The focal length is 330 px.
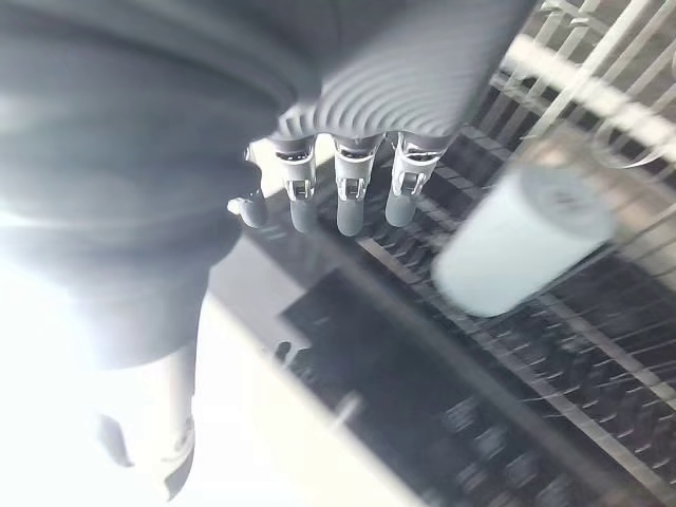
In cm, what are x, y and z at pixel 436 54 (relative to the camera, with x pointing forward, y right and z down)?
(6.4, 2.2, -4.2)

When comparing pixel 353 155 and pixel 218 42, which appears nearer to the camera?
pixel 218 42

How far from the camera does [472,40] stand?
0.062m

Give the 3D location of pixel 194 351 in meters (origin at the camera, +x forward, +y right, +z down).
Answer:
(0.080, -0.031, 0.020)

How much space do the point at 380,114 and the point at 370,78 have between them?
12mm

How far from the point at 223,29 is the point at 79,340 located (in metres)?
0.057

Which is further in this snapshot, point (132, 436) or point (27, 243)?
point (132, 436)

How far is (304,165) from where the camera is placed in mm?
148

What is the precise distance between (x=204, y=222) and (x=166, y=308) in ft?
0.061

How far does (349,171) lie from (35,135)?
0.118 m

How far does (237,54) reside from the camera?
0.046 metres

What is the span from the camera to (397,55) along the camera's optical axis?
0.206 ft

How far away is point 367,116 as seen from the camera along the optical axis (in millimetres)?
78

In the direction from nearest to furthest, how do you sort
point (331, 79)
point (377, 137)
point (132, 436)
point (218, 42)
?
1. point (218, 42)
2. point (331, 79)
3. point (132, 436)
4. point (377, 137)

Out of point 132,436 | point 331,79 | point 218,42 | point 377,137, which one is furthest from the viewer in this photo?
point 377,137

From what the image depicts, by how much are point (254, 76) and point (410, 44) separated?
3.1cm

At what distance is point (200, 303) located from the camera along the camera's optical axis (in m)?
0.074

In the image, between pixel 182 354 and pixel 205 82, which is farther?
pixel 182 354

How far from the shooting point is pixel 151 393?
0.076 metres

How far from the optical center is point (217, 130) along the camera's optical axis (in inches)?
2.06

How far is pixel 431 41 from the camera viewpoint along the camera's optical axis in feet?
0.202

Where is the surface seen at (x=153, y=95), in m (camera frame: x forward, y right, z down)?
(0.044, -0.022, -0.023)
